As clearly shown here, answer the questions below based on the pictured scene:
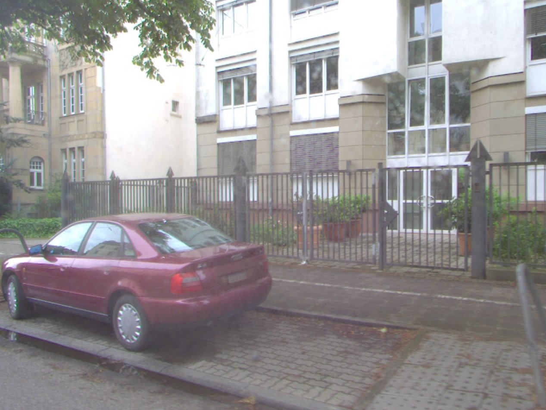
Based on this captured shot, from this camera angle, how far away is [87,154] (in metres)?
24.3

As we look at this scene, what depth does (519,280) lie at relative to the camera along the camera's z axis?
663 cm

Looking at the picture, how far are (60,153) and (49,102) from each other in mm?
3093

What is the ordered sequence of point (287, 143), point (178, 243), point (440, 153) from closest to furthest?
point (178, 243) < point (440, 153) < point (287, 143)

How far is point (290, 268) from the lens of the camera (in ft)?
29.0

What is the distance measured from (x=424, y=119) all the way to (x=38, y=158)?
21869mm

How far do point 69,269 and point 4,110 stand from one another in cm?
2513

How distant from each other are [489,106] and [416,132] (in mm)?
2877

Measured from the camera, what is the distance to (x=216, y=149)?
18.7m

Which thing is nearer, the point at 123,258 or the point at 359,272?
the point at 123,258

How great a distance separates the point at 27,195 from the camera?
83.0ft

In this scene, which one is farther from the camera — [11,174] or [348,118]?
[11,174]

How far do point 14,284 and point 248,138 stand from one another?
12149 millimetres

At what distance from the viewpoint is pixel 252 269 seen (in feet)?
17.0

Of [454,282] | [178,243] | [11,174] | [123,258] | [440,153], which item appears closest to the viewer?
[123,258]

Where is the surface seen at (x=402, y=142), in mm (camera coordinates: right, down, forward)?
(4928, -2262, 15599)

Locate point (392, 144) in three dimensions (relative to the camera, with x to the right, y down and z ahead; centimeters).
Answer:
(461, -223, 1593)

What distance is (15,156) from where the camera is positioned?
24894 millimetres

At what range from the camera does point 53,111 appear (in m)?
26.3

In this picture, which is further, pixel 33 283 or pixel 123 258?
pixel 33 283

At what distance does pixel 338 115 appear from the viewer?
15.4m

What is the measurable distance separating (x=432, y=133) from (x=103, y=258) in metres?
13.0

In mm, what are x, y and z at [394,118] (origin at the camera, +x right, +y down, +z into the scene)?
(4372, -3018, 14879)
